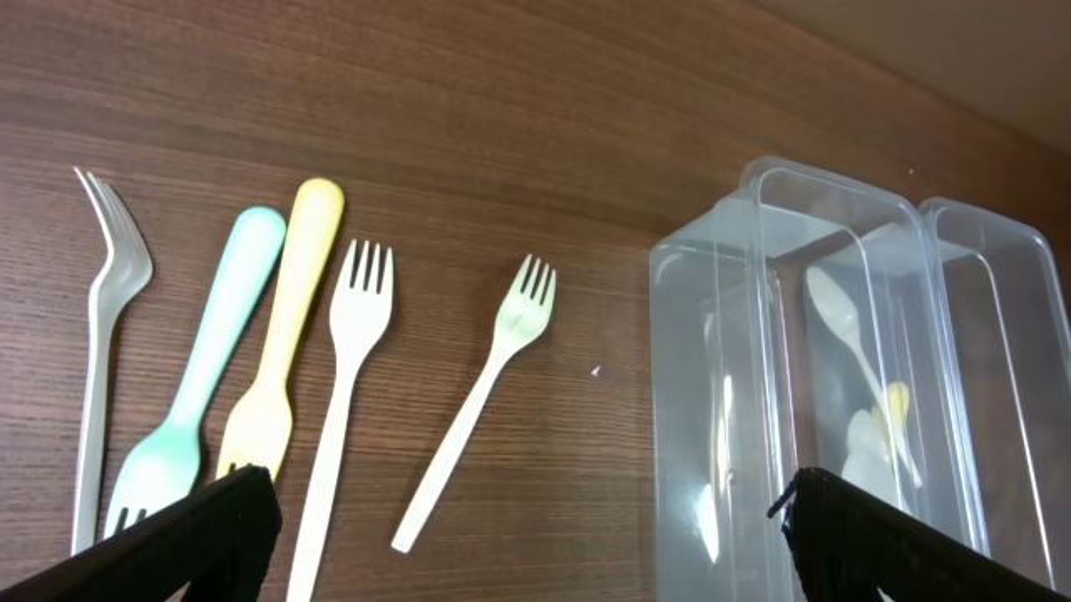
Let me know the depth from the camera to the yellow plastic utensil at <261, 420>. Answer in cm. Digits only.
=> 23.3
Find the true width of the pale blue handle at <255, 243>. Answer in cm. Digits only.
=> 1.7
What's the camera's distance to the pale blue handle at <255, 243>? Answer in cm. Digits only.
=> 24.8
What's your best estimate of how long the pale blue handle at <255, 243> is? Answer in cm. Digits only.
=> 10.0
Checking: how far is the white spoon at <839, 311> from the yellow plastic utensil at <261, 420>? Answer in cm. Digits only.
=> 35.2
